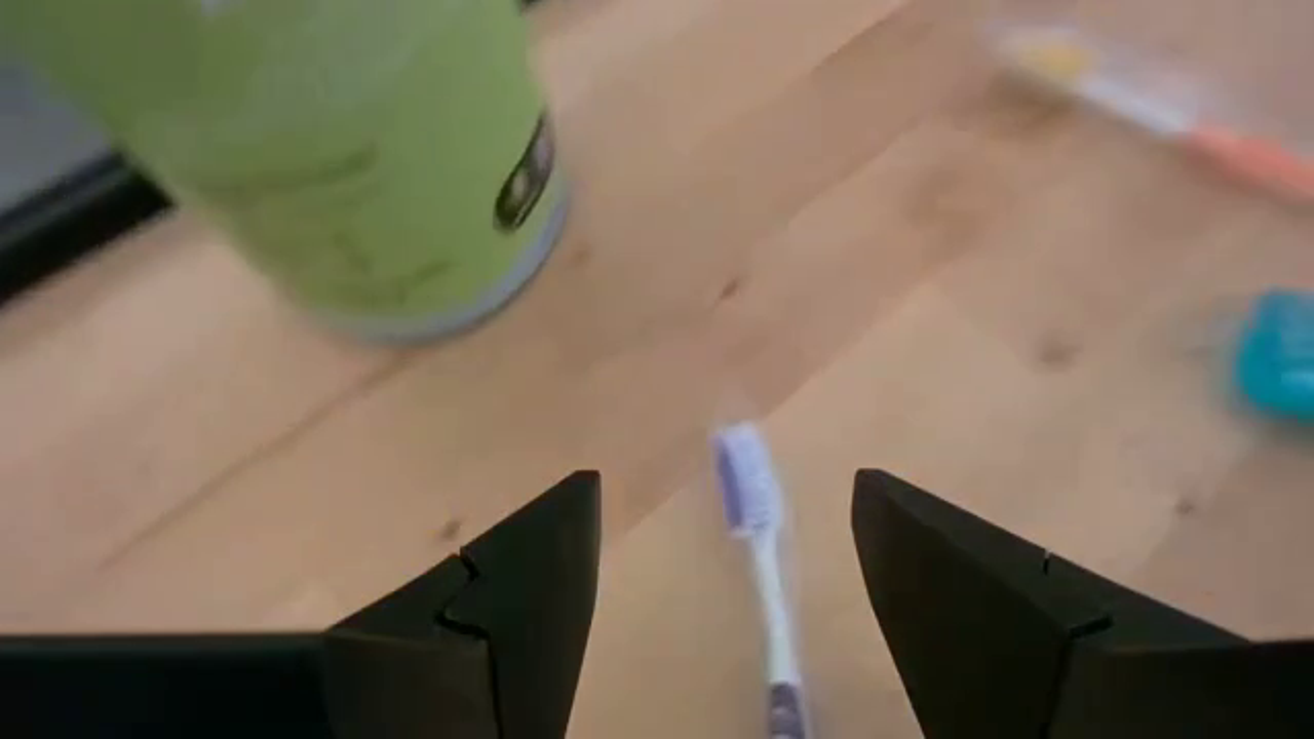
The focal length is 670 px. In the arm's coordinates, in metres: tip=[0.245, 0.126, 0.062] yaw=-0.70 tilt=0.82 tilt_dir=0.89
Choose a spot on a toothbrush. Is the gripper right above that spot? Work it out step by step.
Toothbrush: at (750, 489)
Spot straight below the gripper: (710, 572)
Offset right in the image ~ 0.012 m
Offset up in the image ~ 0.020 m
Image right, in the arm's axes = (cos(yaw), sin(yaw)) = (cos(-0.70), sin(-0.70)) = (0.765, -0.644)
Image up, in the arm's axes = (-sin(yaw), cos(yaw)) = (0.644, 0.765)
Move = offset right * image right + offset up * image up = 0.012 * (0.765, -0.644) + 0.020 * (0.644, 0.765) = (0.022, 0.008) m
New position = tip + move = (0.245, 0.126) + (0.022, 0.008) = (0.267, 0.134) m
Distance to move = sqrt(0.022**2 + 0.008**2) = 0.023 m
Lined up (within 0.02 m)? 0.023 >= 0.02, so no
